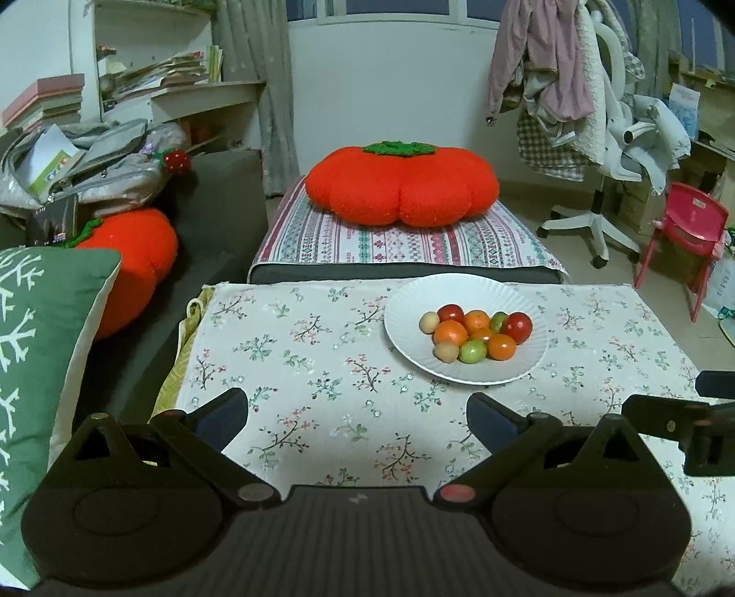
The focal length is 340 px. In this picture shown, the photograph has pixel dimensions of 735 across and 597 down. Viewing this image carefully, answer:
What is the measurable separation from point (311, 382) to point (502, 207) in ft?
1.893

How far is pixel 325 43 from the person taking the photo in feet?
4.897

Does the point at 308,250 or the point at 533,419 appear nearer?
the point at 533,419

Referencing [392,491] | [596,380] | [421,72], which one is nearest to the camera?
[392,491]

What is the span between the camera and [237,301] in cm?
47.4

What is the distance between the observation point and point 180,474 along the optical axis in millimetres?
60

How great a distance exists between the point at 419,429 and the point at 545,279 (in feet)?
1.268

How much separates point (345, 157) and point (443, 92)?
1490mm

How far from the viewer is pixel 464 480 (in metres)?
0.063

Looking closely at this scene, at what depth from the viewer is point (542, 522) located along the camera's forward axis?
46 millimetres

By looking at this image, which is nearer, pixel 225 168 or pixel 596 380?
pixel 596 380

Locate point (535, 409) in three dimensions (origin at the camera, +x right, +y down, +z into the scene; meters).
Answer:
(0.203, 0.109, 0.343)

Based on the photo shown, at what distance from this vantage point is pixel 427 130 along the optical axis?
1.765m

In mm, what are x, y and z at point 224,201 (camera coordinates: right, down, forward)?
(-243, -206, 568)

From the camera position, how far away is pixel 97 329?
291mm

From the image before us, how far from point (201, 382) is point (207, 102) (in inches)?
50.59

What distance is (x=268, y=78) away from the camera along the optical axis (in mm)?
1490

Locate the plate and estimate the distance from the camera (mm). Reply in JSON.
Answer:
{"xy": [466, 368], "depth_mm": 373}
